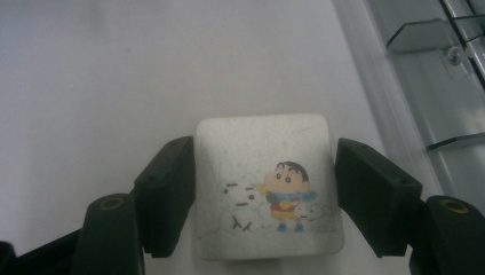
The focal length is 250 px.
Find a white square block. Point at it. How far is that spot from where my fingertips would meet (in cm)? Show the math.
Where the fingertips would meet: at (261, 151), depth ≈ 11.2 cm
White square block: at (268, 210), depth ≈ 8.4 cm
Ahead = object depth − fingertip depth = 8.4 − 11.2 = -2.8 cm
Right of the fingertips ≈ 0.0 cm
Down from the fingertips ≈ 1.8 cm
Total distance = √(ahead² + right² + down²) = √((-2.8)² + 0.0² + 1.8²) = 3.3 cm
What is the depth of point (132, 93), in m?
0.131
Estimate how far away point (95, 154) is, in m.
0.121
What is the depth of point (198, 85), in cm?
13.4
